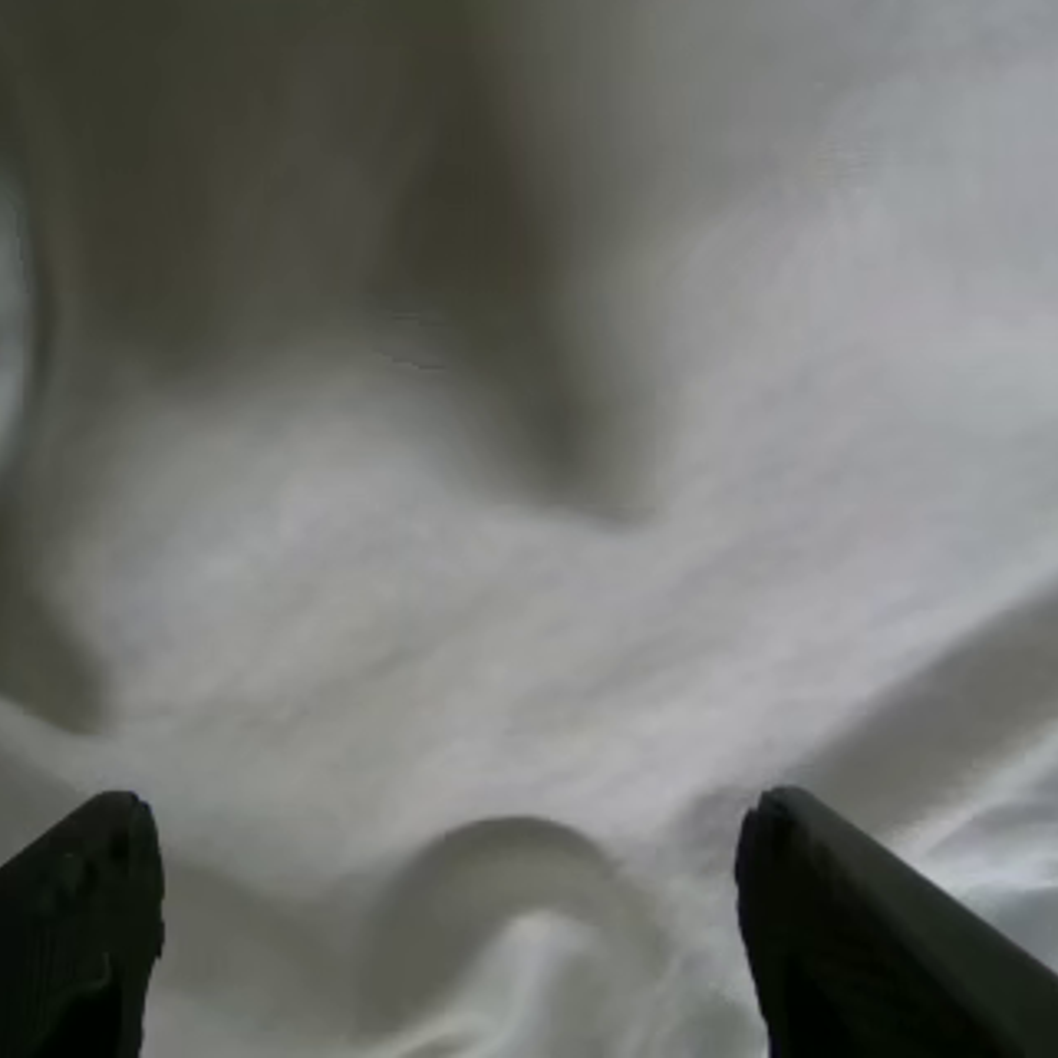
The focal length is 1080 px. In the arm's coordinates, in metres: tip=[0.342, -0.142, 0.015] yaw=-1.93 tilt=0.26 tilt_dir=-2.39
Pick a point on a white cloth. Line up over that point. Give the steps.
White cloth: at (433, 367)
Spot straight below the gripper: (390, 655)
Gap right in the picture ≈ 0.005 m
Gap up in the picture ≈ 0.035 m
Picture right, in the arm's axes = (cos(yaw), sin(yaw)) = (cos(-1.93), sin(-1.93)) = (-0.352, -0.936)
Picture up, in the arm's axes = (-sin(yaw), cos(yaw)) = (0.936, -0.352)
Move = gap right * picture right + gap up * picture up = 0.005 * (-0.352, -0.936) + 0.035 * (0.936, -0.352) = (0.031, -0.017) m
Goal = tip + move = (0.342, -0.142) + (0.031, -0.017) = (0.373, -0.159) m
Distance to move = sqrt(0.031^2 + (-0.017)^2) = 0.035 m
Lined up to begin with (within 0.02 m)? 0.035 >= 0.02, so no
